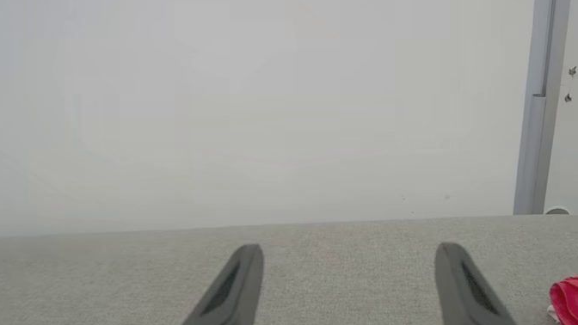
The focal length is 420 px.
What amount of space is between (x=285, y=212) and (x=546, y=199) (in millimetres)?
424

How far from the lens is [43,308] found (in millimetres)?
382

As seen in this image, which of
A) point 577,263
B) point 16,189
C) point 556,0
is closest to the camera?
point 577,263

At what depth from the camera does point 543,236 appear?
1.312 feet

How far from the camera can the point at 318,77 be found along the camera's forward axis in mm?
597

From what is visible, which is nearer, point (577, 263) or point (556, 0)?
point (577, 263)

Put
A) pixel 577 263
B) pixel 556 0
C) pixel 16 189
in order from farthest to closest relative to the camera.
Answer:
pixel 16 189 → pixel 556 0 → pixel 577 263

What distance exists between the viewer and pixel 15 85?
2.144 feet

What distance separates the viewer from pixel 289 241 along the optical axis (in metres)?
0.437

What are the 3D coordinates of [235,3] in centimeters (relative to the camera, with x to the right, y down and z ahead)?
(-6.9, -20.7, 57.5)

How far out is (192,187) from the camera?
0.683 metres

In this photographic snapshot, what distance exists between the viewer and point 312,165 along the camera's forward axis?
64.6cm

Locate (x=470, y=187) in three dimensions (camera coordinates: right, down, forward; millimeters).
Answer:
(277, 39, 624)

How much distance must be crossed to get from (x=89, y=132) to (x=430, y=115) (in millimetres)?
503

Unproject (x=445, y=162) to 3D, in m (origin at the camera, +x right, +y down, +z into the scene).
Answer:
(0.233, 0.001, 0.617)

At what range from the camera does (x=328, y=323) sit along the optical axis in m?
0.309

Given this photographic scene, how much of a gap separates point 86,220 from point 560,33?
0.763 metres

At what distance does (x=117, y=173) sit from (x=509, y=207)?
0.610m

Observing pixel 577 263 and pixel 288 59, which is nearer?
pixel 577 263

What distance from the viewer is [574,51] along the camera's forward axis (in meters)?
0.560

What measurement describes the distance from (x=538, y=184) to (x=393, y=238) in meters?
0.345

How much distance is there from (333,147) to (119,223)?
1.216 ft
